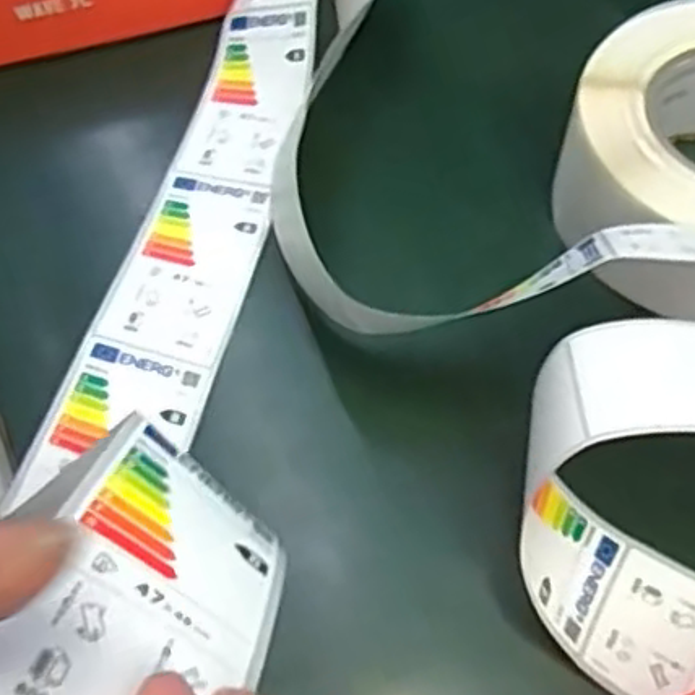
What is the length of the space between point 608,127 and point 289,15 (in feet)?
0.559

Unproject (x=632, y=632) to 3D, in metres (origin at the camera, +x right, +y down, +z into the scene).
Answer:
(0.097, 0.097, 0.322)

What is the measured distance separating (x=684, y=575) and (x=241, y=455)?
0.167 metres

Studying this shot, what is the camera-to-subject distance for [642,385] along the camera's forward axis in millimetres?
315

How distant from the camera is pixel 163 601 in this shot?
0.643ft

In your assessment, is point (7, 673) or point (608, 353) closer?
point (7, 673)

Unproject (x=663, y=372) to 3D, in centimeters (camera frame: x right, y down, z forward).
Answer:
(10.5, 0.9, 31.4)

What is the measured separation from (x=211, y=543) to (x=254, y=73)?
11.77 inches

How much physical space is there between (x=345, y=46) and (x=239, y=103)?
0.193 ft

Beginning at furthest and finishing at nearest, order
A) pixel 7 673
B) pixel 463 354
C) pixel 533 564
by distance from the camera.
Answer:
1. pixel 463 354
2. pixel 533 564
3. pixel 7 673

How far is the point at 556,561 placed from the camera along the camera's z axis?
0.320 m

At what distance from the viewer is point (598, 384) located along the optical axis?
12.36 inches

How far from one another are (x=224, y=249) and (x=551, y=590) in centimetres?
19.9

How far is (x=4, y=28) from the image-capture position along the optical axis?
0.454 meters

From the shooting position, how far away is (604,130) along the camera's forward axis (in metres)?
0.372

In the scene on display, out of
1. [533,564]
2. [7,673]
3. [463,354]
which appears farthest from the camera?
[463,354]

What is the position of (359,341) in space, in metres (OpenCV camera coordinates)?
(0.005, -0.002, 0.382)

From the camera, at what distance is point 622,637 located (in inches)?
12.60

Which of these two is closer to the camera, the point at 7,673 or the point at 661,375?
the point at 7,673

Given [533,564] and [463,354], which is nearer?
[533,564]

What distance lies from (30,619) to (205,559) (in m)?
0.049

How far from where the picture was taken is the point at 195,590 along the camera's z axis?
20.5cm

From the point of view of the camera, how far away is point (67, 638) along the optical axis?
0.578 feet
